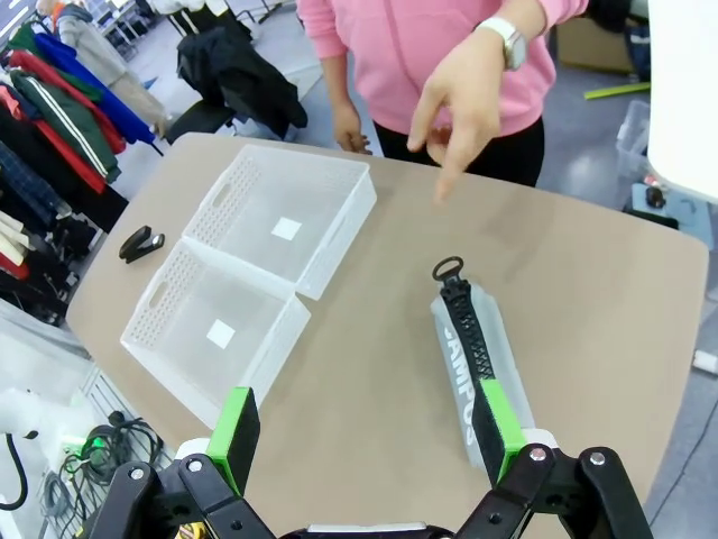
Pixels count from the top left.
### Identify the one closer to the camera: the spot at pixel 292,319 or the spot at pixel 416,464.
the spot at pixel 416,464

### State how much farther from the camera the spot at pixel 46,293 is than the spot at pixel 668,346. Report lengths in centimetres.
165.3 cm

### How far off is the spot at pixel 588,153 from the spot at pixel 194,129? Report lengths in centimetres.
198.8 cm

